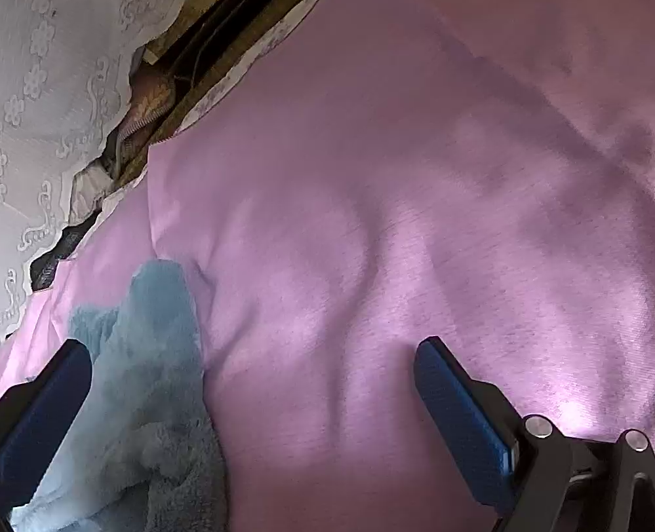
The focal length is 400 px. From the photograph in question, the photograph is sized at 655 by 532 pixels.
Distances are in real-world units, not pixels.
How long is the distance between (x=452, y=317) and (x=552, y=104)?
78mm

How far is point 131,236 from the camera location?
33.6 cm

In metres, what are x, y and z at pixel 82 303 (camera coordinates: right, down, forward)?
(-0.249, 0.043, 0.362)

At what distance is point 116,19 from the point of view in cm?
37.9

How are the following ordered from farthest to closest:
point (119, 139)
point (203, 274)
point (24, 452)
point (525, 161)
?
point (119, 139) > point (203, 274) > point (525, 161) > point (24, 452)

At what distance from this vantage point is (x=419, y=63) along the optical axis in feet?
0.567

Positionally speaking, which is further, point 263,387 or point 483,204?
point 263,387

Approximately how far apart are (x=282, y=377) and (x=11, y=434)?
10.7cm

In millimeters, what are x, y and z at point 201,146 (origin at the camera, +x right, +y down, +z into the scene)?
(-101, -97, 306)

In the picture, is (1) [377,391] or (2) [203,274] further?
(2) [203,274]

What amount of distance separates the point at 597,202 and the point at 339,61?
0.593ft

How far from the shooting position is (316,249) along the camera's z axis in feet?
0.575

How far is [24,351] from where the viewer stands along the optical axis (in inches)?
18.21

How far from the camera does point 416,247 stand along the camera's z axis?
0.137 metres

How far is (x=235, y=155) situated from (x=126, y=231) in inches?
6.16

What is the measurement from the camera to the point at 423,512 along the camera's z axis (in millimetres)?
95

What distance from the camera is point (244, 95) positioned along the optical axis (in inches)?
11.47

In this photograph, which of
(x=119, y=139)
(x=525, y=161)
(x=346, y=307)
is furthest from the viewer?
(x=119, y=139)

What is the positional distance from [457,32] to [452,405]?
15.9 cm

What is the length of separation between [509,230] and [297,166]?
130 millimetres

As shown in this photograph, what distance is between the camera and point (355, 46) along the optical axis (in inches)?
8.50

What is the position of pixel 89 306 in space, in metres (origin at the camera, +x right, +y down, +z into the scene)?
(-0.213, 0.041, 0.320)

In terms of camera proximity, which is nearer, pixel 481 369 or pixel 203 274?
pixel 481 369
